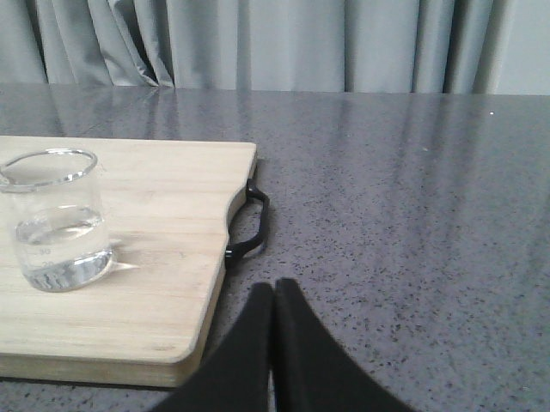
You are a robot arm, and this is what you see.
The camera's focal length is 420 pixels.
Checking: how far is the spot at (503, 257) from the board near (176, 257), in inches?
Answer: They're about 8.2 inches apart.
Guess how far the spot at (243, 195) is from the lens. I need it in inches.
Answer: I'd say 13.2 inches.
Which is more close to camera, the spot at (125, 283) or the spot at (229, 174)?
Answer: Closer: the spot at (125, 283)
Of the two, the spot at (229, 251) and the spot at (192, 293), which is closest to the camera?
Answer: The nearer one is the spot at (192, 293).
